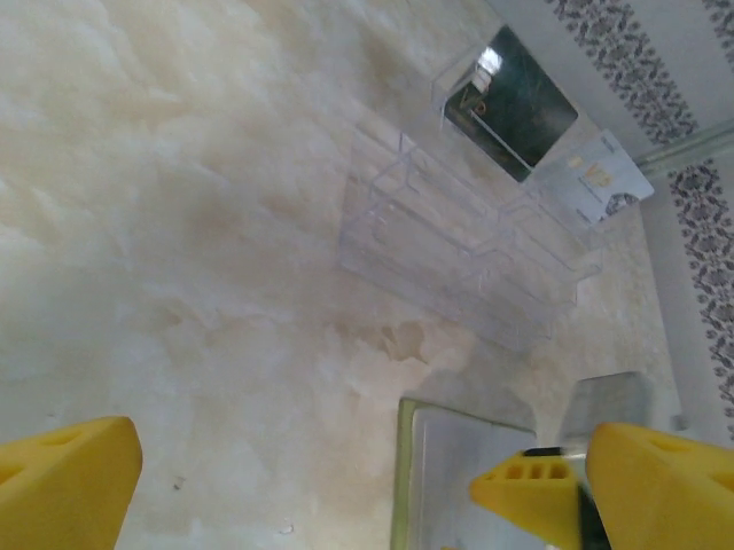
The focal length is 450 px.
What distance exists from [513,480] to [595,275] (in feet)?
1.260

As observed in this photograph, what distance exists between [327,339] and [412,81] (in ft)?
0.778

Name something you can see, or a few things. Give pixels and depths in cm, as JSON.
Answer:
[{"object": "black card", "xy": [510, 103], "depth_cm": 25.7}]

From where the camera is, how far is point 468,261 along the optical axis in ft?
1.175

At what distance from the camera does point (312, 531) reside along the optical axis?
0.694 ft

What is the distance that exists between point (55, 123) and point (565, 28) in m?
0.634

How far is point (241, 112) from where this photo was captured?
24.3cm

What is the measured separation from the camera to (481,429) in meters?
0.300

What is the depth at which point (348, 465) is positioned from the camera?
0.234 meters

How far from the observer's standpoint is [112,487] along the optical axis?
85 millimetres

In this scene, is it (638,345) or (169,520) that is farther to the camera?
(638,345)

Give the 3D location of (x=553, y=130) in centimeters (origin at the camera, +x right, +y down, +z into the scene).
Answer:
(12.1, -9.3, 27.9)

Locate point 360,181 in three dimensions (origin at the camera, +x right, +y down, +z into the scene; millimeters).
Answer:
(1, -63, 294)

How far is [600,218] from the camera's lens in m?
0.345

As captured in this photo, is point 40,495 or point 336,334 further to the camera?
point 336,334

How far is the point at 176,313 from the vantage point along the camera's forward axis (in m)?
0.193

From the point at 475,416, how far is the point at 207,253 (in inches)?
8.49

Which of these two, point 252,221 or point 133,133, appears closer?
point 133,133
